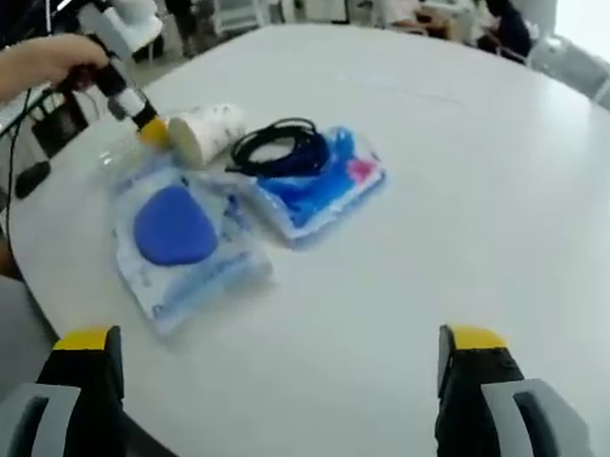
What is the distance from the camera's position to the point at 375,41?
0.684 meters

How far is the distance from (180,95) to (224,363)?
52.2 cm

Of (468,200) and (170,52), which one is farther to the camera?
(170,52)

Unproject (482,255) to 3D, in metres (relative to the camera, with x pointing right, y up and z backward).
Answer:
(0.163, -0.027, -0.216)

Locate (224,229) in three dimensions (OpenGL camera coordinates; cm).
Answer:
(-7.3, -0.1, -24.2)

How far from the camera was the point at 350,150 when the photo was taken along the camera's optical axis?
27.7 centimetres

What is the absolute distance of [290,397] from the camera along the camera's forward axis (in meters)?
0.158

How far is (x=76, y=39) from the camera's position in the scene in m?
0.159

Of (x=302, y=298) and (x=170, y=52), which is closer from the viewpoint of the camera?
(x=302, y=298)

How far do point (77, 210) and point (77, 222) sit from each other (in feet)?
0.087

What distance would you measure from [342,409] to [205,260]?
0.157 metres

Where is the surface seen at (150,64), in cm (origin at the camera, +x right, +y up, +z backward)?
(-235.0, 253.6, -325.9)

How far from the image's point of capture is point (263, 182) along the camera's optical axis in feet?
0.802

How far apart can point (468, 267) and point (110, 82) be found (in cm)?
38.5

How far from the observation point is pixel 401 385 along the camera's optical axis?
0.158 metres

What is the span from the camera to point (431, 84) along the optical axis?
455 millimetres

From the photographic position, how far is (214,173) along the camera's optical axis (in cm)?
30.3

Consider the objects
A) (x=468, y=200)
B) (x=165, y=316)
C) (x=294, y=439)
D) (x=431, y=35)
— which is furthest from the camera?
(x=431, y=35)

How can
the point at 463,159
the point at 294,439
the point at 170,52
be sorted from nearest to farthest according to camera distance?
the point at 294,439 → the point at 463,159 → the point at 170,52

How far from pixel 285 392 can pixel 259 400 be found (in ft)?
0.060

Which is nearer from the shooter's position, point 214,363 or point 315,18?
point 214,363

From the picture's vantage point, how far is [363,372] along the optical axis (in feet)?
0.547

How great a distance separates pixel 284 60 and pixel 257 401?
65.7cm
